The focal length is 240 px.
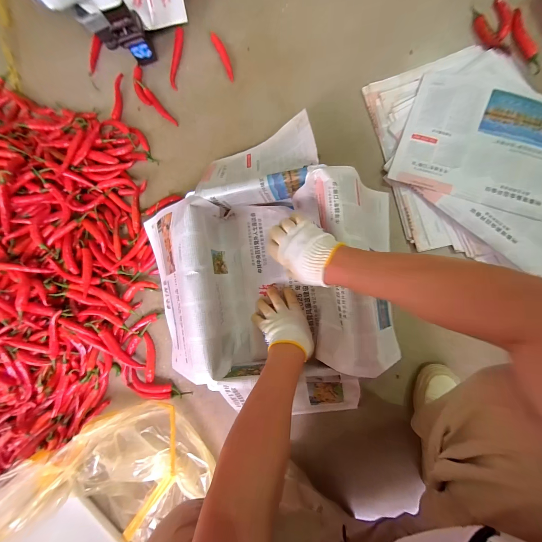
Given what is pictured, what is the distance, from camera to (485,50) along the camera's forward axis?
55.4cm

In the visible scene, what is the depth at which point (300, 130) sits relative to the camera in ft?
1.747

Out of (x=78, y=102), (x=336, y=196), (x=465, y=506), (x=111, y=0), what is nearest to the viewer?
(x=465, y=506)

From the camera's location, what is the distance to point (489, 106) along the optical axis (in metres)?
0.535

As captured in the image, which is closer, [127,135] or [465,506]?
[465,506]

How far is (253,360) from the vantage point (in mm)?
566

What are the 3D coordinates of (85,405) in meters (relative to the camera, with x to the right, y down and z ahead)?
(-0.492, 0.356, 0.647)

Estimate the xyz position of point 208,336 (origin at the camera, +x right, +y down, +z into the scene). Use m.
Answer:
(-0.122, 0.129, 0.481)

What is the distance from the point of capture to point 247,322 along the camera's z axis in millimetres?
589

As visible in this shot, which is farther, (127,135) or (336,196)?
(127,135)

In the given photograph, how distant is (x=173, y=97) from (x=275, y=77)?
0.287m

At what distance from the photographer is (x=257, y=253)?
23.55 inches

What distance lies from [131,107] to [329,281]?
752 millimetres

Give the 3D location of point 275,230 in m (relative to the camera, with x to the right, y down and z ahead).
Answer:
(0.009, -0.080, 0.486)

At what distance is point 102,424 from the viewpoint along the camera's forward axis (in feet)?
1.957

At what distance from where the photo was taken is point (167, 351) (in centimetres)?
64.8

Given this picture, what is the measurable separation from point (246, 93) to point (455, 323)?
0.704m

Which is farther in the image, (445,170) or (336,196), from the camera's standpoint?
(445,170)

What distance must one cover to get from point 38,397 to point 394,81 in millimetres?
1218

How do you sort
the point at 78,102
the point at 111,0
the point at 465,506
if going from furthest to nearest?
the point at 78,102 → the point at 111,0 → the point at 465,506

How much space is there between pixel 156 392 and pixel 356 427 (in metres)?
0.503

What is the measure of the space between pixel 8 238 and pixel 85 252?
200 millimetres

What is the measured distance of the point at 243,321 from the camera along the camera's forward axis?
59.1cm
